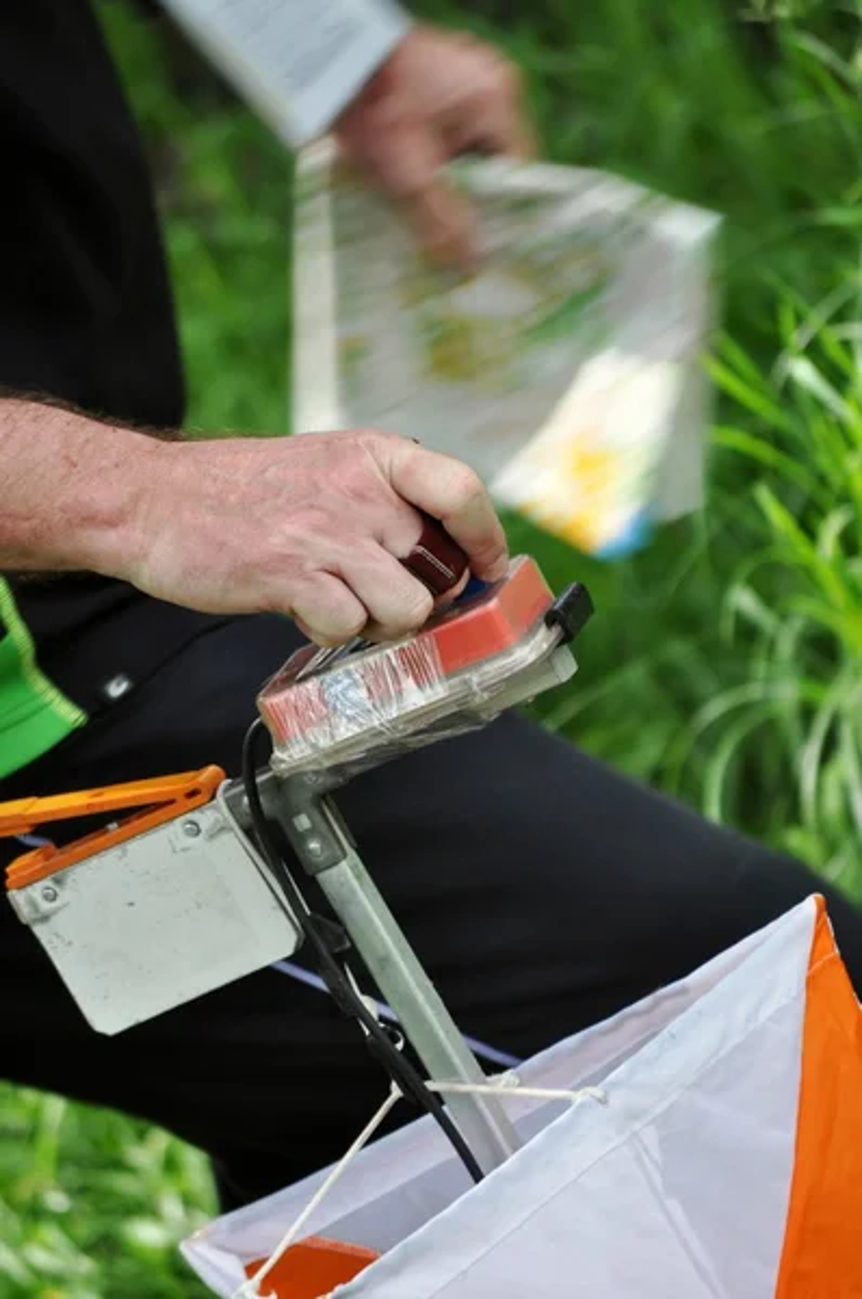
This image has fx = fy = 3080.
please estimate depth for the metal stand around 113.3 centimetres
